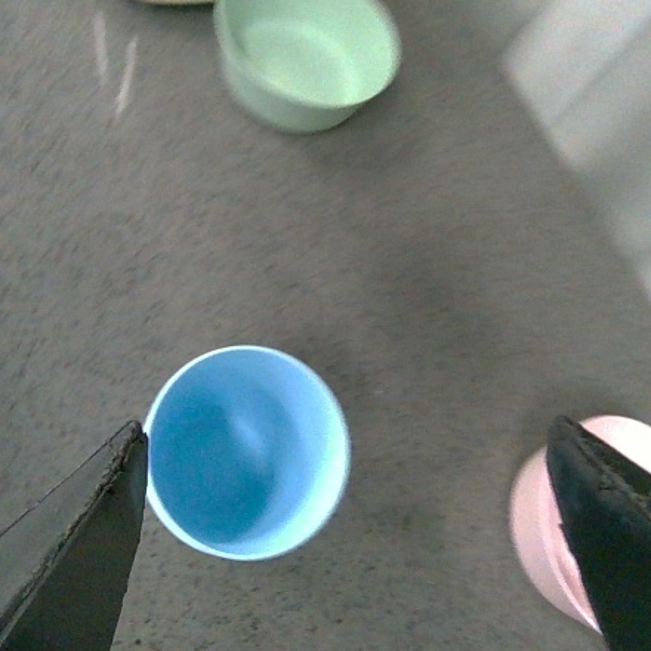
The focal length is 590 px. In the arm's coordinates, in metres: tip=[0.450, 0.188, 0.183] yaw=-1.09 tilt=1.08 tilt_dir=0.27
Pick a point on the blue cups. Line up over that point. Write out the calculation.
Blue cups: at (249, 452)
Spot straight below the gripper: (175, 539)
Error right in the image ≈ 0.046 m
Error up in the image ≈ 0.054 m
Image right, in the arm's axes = (cos(yaw), sin(yaw)) = (cos(-1.09), sin(-1.09)) = (0.462, -0.887)
Image up, in the arm's axes = (-sin(yaw), cos(yaw)) = (0.887, 0.462)
Move = error right · image right + error up · image up = 0.046 · (0.462, -0.887) + 0.054 · (0.887, 0.462) = (0.069, -0.016) m
Target = tip + move = (0.450, 0.188) + (0.069, -0.016) = (0.519, 0.172) m
Length of the move = √(0.069² + (-0.016)²) = 0.071 m
Lined up already (within 0.02 m)? 0.071 ≥ 0.02, so no
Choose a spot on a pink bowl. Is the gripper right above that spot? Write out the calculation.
Pink bowl: at (536, 527)
Spot straight below the gripper: (175, 539)
Error right in the image ≈ 0.201 m
Error up in the image ≈ 0.022 m
Image right, in the arm's axes = (cos(yaw), sin(yaw)) = (cos(-1.09), sin(-1.09)) = (0.462, -0.887)
Image up, in the arm's axes = (-sin(yaw), cos(yaw)) = (0.887, 0.462)
Move = error right · image right + error up · image up = 0.201 · (0.462, -0.887) + 0.022 · (0.887, 0.462) = (0.112, -0.168) m
Target = tip + move = (0.450, 0.188) + (0.112, -0.168) = (0.562, 0.020) m
Length of the move = √(0.112² + (-0.168)²) = 0.202 m
Lined up (within 0.02 m)? 0.202 ≥ 0.02, so no
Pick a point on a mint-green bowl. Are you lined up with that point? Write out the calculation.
Mint-green bowl: at (308, 42)
Spot straight below the gripper: (175, 539)
Error right in the image ≈ 0.063 m
Error up in the image ≈ 0.344 m
Image right, in the arm's axes = (cos(yaw), sin(yaw)) = (cos(-1.09), sin(-1.09)) = (0.462, -0.887)
Image up, in the arm's axes = (-sin(yaw), cos(yaw)) = (0.887, 0.462)
Move = error right · image right + error up · image up = 0.063 · (0.462, -0.887) + 0.344 · (0.887, 0.462) = (0.334, 0.103) m
Target = tip + move = (0.450, 0.188) + (0.334, 0.103) = (0.784, 0.291) m
Length of the move = √(0.334² + 0.103²) = 0.350 m
Lined up (within 0.02 m)? 0.350 ≥ 0.02, so no
